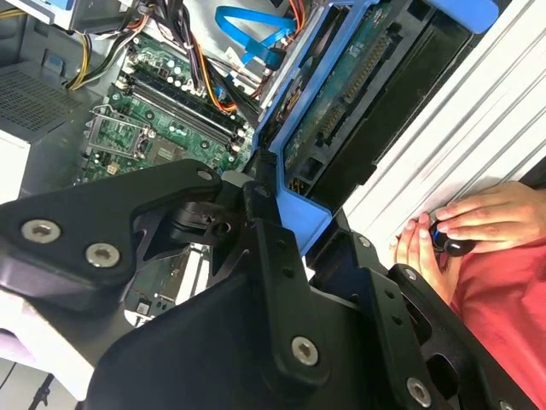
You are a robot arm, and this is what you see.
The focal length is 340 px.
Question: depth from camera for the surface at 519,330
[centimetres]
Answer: 59.0 cm

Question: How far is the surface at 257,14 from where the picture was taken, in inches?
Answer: 10.9 in

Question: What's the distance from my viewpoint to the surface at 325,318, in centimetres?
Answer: 8.6 cm

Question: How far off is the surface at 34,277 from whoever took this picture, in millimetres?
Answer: 62 mm

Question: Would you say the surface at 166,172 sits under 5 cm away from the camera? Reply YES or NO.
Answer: NO

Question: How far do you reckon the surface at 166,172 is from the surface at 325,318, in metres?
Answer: 0.062 m

